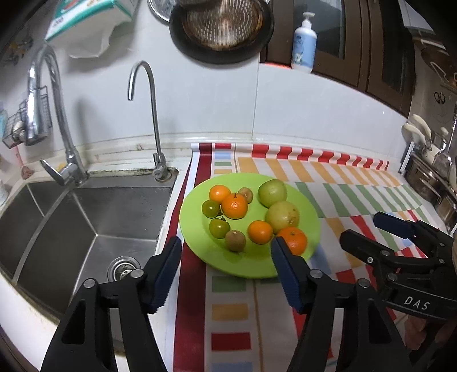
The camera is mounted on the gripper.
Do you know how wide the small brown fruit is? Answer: 28mm
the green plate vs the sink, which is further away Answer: the sink
